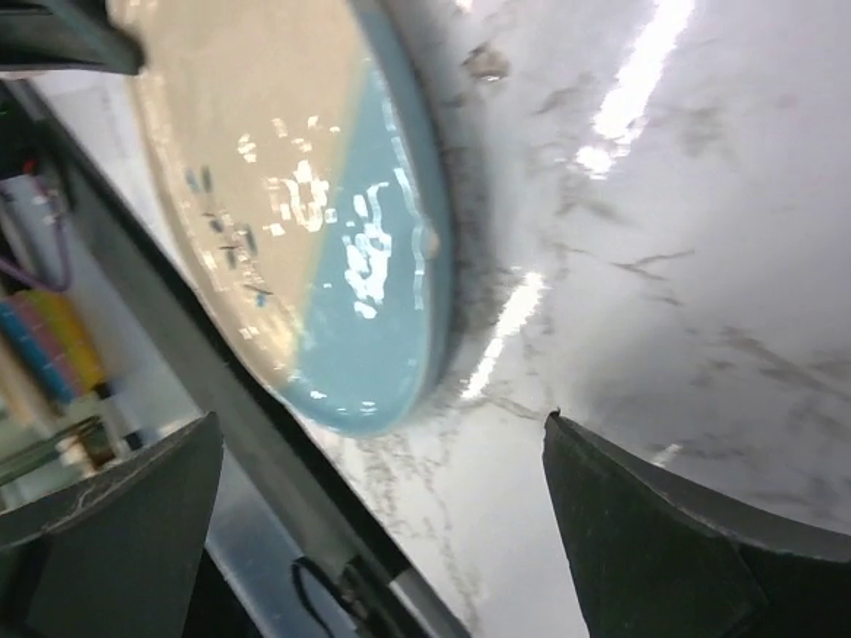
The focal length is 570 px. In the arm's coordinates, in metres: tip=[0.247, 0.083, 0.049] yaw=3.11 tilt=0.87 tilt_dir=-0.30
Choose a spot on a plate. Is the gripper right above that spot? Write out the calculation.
Plate: pixel (285, 124)
Where the gripper would land: (489, 362)
Offset right in the picture ≈ -0.092 m
Offset up in the picture ≈ 0.051 m
Picture right, in the arm's axes = (cos(yaw), sin(yaw)) = (cos(3.11), sin(3.11)) = (-1.000, 0.032)
Picture up, in the arm's axes = (-sin(yaw), cos(yaw)) = (-0.032, -1.000)
Move = offset right × picture right + offset up × picture up = -0.092 × (-1.000, 0.032) + 0.051 × (-0.032, -1.000) = (0.090, -0.054) m
Goal = tip + move = (0.247, 0.083) + (0.090, -0.054) = (0.337, 0.029) m
Distance to move = √(0.090² + (-0.054)²) = 0.105 m
Lined up (within 0.02 m)? 0.105 ≥ 0.02, so no
